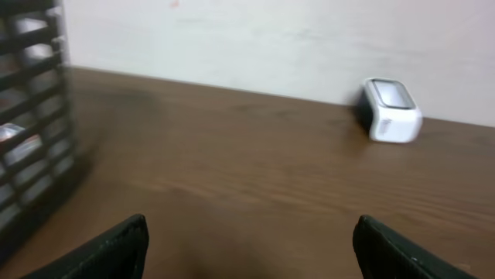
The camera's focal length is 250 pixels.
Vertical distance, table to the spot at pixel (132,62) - 2.7 cm.
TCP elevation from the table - 15.9 cm.
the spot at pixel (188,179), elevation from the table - 0.0 cm.
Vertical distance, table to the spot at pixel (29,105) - 12.0 cm.
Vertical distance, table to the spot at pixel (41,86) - 13.0 cm.
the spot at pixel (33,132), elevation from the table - 9.4 cm.
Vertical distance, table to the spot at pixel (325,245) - 0.0 cm.
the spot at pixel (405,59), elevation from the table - 12.3 cm.
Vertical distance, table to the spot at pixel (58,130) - 7.4 cm.
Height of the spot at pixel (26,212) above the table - 2.4 cm.
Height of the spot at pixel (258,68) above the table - 5.4 cm.
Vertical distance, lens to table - 24.0 cm.
